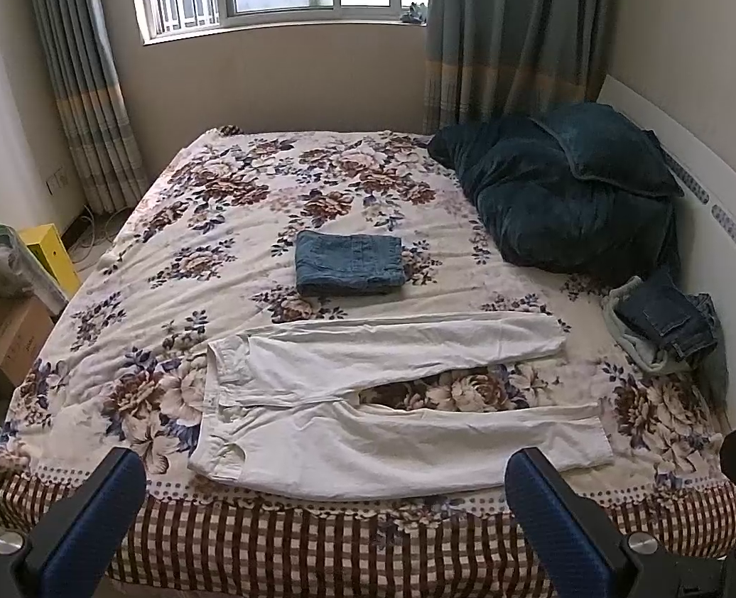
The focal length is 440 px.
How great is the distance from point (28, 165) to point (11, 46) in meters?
0.630

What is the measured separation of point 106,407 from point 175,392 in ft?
0.524

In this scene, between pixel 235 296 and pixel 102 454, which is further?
pixel 235 296

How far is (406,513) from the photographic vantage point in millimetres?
673

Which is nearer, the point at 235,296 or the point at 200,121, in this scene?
the point at 235,296

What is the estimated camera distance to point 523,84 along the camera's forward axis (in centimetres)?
169.1

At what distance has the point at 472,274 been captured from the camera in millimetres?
1141

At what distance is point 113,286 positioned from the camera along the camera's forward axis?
3.463 ft

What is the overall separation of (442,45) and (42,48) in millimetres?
1949

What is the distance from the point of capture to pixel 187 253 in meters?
1.149

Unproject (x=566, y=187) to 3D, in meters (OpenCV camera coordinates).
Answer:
(0.567, -0.318, 1.116)

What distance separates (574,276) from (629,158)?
0.413 m

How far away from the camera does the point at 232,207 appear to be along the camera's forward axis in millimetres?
1327

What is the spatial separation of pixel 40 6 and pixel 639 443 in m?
2.735

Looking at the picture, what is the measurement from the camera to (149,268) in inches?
43.41

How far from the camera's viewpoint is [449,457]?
0.759 meters

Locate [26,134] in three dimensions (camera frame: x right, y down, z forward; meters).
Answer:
(-1.614, -0.835, 1.509)

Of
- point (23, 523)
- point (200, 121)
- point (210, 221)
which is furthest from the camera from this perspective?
point (200, 121)

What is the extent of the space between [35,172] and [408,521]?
7.250ft

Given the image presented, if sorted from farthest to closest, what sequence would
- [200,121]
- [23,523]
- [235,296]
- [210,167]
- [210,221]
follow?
[200,121] > [210,167] > [210,221] > [235,296] > [23,523]

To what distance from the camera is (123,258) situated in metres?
1.143

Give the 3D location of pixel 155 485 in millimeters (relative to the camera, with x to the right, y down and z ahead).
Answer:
(-376, 334, 659)

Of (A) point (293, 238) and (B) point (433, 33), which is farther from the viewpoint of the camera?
(B) point (433, 33)
